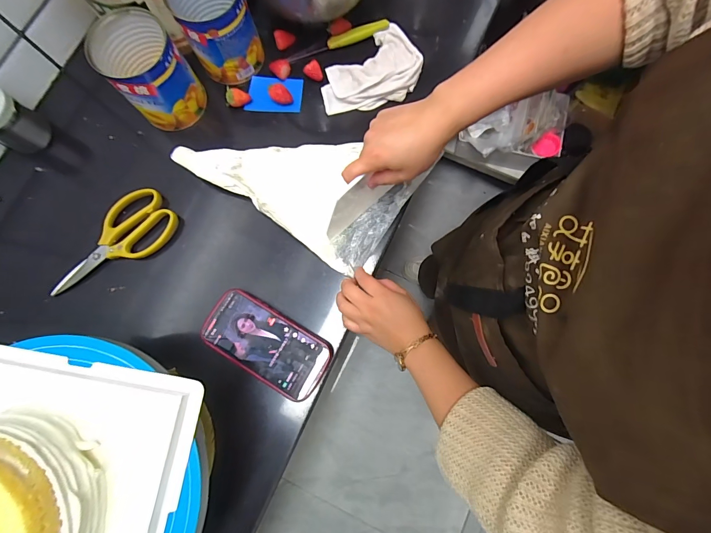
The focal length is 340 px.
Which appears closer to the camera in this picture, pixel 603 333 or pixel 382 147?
pixel 603 333

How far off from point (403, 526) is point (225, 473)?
96.5 centimetres

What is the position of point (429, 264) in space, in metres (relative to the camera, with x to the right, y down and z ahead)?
(0.253, -0.006, 1.182)

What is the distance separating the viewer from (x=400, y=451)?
1.182m

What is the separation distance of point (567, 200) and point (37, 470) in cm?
45.6

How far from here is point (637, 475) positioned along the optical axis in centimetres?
16.5

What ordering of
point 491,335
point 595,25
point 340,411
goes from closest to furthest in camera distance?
point 595,25 → point 491,335 → point 340,411

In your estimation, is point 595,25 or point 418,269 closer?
point 595,25

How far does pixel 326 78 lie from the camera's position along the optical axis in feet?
1.727

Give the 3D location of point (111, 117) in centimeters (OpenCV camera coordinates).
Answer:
(-47.3, -28.9, 66.8)

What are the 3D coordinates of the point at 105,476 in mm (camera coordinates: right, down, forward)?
(-217, 182, 299)

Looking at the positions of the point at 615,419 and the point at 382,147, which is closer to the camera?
the point at 615,419

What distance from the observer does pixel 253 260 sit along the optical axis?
1408mm

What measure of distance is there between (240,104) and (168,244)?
0.781 feet

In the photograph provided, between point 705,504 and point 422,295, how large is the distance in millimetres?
1107

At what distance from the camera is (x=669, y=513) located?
5.84 inches

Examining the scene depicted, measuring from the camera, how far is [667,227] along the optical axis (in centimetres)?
17.5

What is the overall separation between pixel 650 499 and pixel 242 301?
0.420m

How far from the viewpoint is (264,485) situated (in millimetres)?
439

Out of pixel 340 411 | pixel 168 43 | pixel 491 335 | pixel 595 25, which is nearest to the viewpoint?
pixel 595 25

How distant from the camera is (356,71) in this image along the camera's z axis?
1.668 feet

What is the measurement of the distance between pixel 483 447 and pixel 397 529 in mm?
1082

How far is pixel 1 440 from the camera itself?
26.5 centimetres
